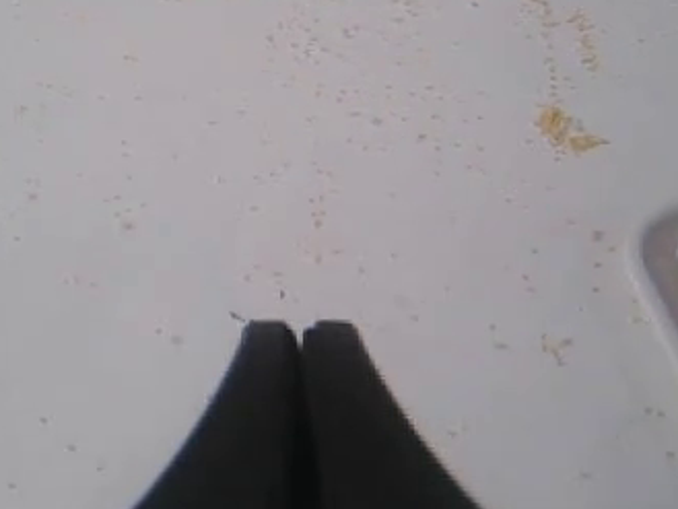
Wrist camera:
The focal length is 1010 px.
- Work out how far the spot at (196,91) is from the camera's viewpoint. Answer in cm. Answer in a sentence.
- The estimated depth of the spot at (196,91) from the camera is 46.9 cm.
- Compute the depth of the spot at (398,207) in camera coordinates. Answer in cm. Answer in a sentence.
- In this image, the depth of the spot at (398,207) is roughly 40.2 cm.
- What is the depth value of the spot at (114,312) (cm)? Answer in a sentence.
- In this image, the depth of the spot at (114,312) is roughly 38.0 cm.
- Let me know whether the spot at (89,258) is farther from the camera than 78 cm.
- No
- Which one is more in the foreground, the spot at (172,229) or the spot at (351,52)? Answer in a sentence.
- Between the spot at (172,229) and the spot at (351,52), the one closer to the camera is the spot at (172,229).
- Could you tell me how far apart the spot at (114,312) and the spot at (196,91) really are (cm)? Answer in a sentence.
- distance from the spot at (114,312) to the spot at (196,91) is roughly 13.3 cm
